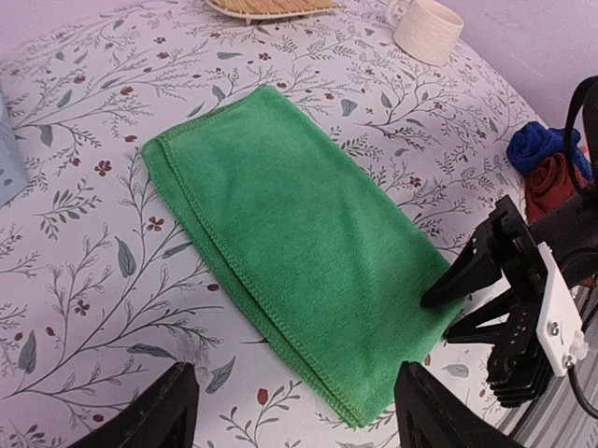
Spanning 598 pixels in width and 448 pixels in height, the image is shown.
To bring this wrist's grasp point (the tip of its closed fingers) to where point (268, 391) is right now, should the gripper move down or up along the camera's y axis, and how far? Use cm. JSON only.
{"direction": "down", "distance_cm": 6.4}

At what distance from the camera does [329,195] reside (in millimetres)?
261

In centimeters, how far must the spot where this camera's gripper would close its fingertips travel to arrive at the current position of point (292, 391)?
12.2

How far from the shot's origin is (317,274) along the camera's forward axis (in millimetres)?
229

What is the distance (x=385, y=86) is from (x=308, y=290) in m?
0.297

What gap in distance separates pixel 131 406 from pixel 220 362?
14.2 cm

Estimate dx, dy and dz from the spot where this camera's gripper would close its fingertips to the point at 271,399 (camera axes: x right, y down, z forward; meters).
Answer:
(-0.017, 0.069, 0.097)

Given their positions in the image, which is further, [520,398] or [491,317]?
[491,317]

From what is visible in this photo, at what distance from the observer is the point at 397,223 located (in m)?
0.262

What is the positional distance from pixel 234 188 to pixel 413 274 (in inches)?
6.27

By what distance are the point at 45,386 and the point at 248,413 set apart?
148mm

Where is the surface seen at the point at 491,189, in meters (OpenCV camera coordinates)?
(0.237, -0.036, 0.337)

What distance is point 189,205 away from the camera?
9.23 inches

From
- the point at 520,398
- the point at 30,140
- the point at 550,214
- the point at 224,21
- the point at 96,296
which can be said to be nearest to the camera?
the point at 520,398

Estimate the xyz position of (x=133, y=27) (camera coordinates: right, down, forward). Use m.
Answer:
(-0.229, -0.270, 0.351)

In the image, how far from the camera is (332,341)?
21.0 cm

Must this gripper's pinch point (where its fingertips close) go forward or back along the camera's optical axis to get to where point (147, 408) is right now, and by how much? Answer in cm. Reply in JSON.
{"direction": "back", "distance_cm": 3.0}

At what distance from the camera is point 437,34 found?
1.297ft

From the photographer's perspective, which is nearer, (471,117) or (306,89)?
(306,89)

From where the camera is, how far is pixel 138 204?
0.236 metres

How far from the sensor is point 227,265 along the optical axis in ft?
0.731

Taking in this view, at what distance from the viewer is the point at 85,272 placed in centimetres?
20.1

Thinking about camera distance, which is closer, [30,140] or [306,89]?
[30,140]

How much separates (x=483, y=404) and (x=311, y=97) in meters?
0.355

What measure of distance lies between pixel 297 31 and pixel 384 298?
1.259 feet

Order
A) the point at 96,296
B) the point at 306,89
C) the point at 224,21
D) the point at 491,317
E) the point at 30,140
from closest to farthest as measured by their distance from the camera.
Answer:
the point at 96,296
the point at 491,317
the point at 30,140
the point at 306,89
the point at 224,21

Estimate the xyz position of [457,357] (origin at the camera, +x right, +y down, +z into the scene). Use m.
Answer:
(0.137, 0.118, 0.229)
